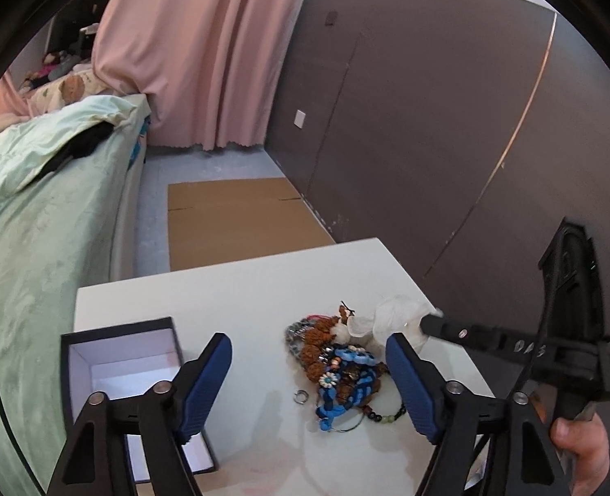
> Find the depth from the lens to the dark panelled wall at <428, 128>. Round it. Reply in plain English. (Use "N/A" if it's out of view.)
Somewhere near 63 cm.
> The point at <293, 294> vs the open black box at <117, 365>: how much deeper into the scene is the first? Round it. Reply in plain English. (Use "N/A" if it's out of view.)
I'd say 12 cm.
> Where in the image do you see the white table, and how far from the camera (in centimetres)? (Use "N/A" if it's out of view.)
<244, 296>, 27 cm
